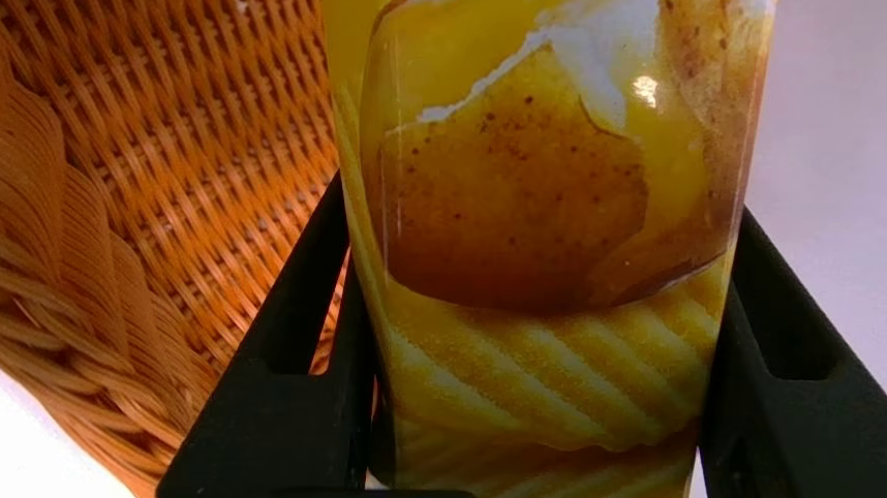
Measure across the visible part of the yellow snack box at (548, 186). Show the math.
True size ≈ 4.7 cm
Opposite edges: (344, 186), (743, 186)
Apparent size = 743 - 344 = 399 px
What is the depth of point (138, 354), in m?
0.137
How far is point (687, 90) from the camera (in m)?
0.071
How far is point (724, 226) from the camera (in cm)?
7.9
